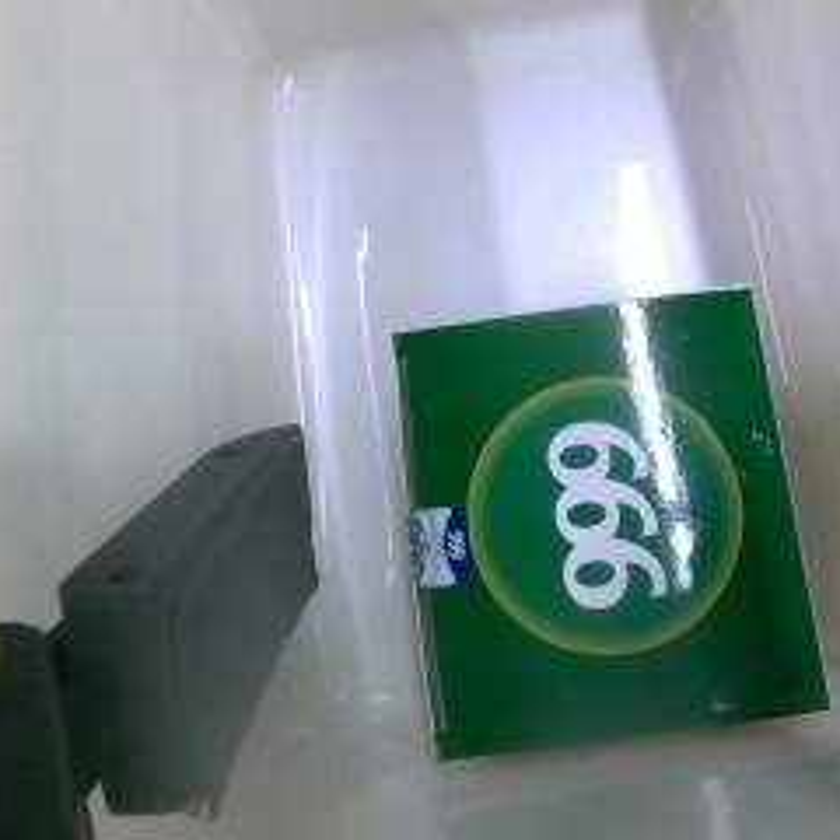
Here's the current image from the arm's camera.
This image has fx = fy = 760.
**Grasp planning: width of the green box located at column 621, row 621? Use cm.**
Somewhere near 7.4 cm.

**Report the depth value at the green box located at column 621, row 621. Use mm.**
About 146 mm.

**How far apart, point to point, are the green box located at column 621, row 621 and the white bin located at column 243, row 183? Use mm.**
167 mm

